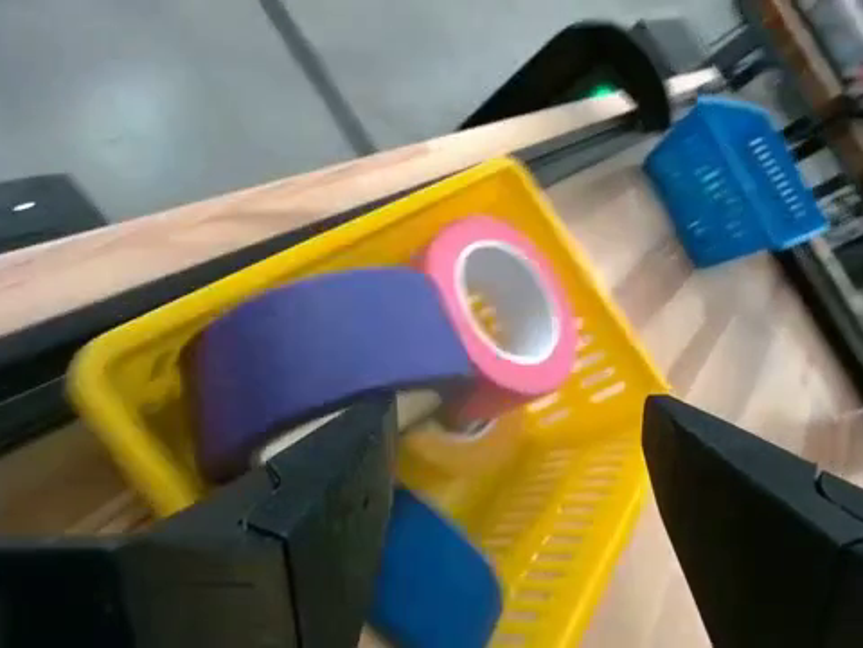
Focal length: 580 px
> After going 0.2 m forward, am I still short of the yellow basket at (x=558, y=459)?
no
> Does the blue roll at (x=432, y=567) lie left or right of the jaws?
left
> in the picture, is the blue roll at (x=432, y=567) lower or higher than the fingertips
lower
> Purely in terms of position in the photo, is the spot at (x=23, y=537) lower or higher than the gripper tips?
lower
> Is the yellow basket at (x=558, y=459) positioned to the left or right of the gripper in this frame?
right
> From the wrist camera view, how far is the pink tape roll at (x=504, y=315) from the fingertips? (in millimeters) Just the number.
76
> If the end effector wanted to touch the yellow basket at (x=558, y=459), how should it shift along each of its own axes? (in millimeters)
right by 21; down by 61; forward by 86
